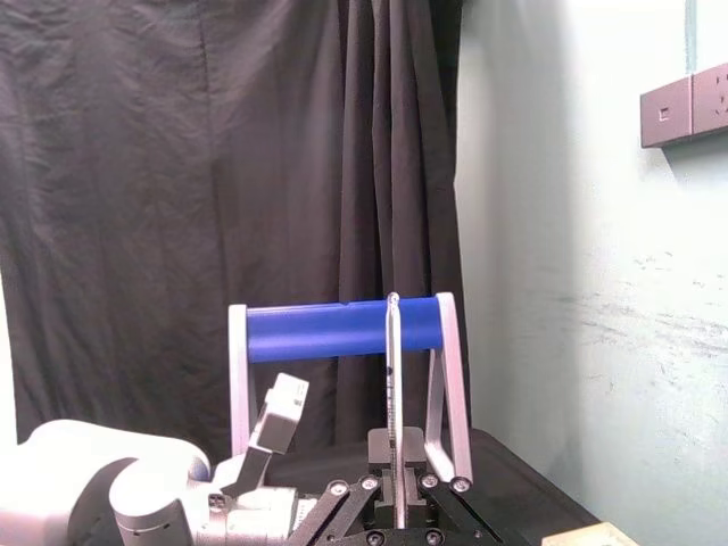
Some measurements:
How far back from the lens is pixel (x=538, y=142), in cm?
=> Maybe 103.5cm.
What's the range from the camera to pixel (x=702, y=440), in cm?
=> 69.5cm or so.
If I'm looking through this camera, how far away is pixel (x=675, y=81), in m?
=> Somewhere near 0.657m.
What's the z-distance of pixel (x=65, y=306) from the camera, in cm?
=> Roughly 129.2cm from the viewpoint.
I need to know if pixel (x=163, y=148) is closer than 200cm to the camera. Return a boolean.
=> true
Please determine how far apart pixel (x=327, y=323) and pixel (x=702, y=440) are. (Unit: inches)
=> Around 24.4in.
